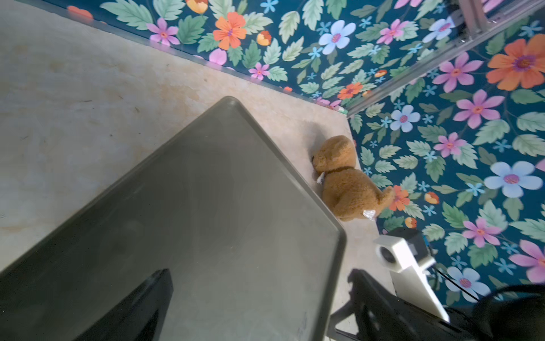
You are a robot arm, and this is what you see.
Q: Is the brown plush dog located at (350, 195) positioned to the left or right of the gripper in this frame?
[1] right
[2] left
A: 1
Q: Give me the depth of the brown plush dog located at (350, 195).
[1] 48 cm
[2] 224 cm
[3] 80 cm
[4] 134 cm
A: 1
